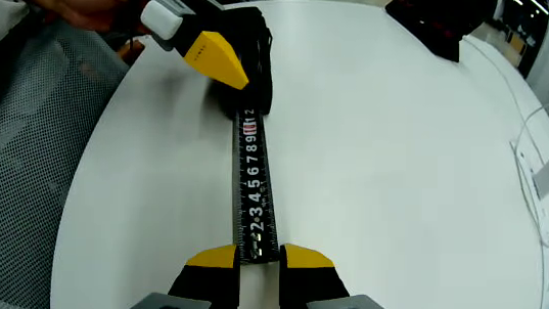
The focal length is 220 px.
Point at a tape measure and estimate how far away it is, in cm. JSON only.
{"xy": [256, 239], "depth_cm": 11.2}
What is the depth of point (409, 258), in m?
0.11
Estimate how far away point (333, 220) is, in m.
0.13
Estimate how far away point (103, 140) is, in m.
0.19
